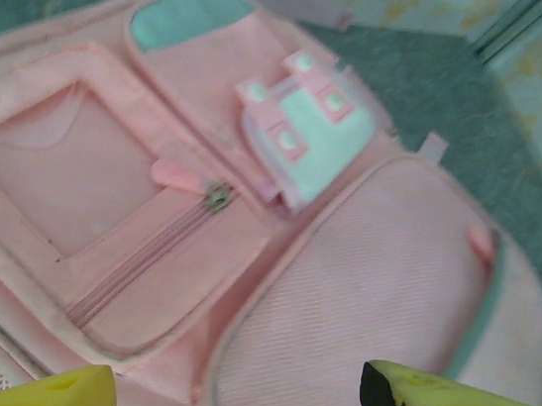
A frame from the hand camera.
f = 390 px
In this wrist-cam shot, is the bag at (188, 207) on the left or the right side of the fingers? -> left
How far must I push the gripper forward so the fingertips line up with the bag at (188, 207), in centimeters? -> about 11 centimeters
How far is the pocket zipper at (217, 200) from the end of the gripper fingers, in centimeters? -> about 12 centimeters
